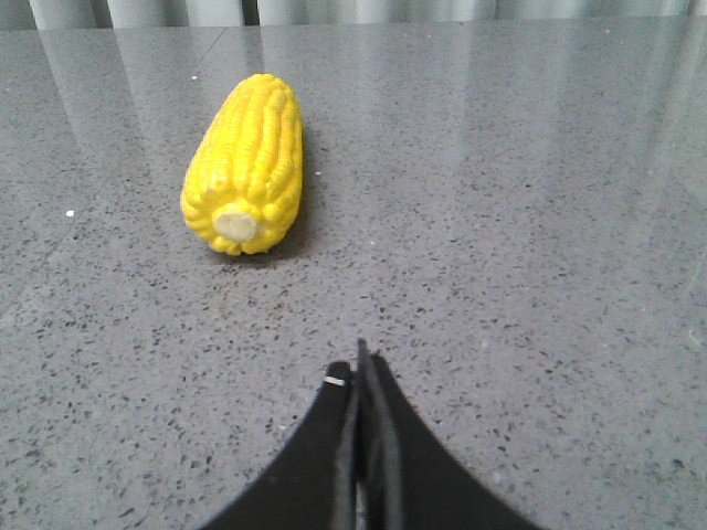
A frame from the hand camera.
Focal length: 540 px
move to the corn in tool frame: Left by 47 millimetres, up by 26 millimetres and forward by 126 millimetres.
